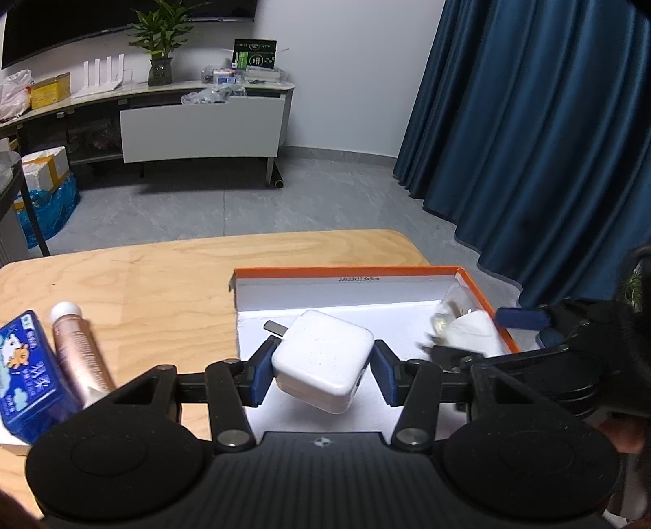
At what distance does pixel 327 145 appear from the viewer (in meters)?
1.575

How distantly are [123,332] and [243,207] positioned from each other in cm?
96.6

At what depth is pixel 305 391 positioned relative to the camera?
130mm

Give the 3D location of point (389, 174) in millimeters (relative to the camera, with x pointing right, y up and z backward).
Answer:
(378, 600, -1668)

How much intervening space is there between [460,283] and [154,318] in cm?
30.1

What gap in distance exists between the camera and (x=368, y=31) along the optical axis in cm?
112.5

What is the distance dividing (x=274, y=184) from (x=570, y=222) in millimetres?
1191

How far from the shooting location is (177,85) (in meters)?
0.909

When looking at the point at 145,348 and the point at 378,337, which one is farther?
the point at 378,337

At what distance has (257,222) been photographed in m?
1.067

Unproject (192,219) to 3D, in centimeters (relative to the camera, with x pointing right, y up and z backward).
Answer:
(-47.3, 20.7, -100.3)

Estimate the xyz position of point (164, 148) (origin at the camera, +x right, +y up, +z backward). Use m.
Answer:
(-0.579, 0.466, -0.913)

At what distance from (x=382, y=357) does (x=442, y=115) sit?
4.679 feet

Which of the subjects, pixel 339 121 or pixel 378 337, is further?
pixel 339 121

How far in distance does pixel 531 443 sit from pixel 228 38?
157.2 cm

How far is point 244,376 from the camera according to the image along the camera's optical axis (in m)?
0.107

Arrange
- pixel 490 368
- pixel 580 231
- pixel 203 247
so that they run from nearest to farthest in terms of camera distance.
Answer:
1. pixel 490 368
2. pixel 203 247
3. pixel 580 231

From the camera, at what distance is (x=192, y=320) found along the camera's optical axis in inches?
9.72

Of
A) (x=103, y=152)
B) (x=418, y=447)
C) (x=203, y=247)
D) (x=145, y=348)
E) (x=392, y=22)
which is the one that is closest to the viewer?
(x=418, y=447)

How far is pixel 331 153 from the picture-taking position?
160.5cm

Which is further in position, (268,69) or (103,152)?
(268,69)

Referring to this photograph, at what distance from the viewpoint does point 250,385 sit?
0.332 feet

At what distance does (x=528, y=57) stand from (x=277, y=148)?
41.80 inches
